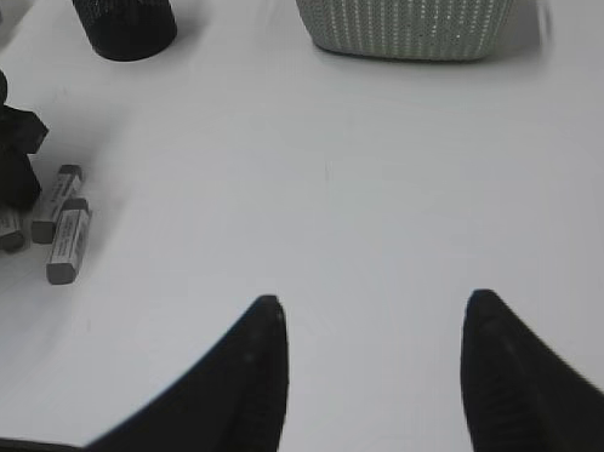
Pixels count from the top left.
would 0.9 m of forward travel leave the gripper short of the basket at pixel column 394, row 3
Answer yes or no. No
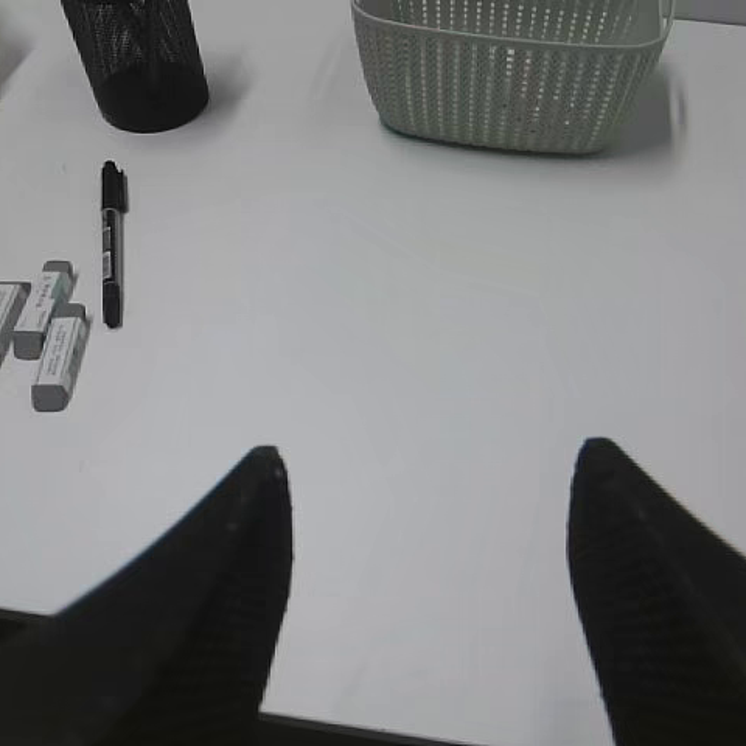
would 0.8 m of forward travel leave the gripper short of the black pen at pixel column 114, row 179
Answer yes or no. No
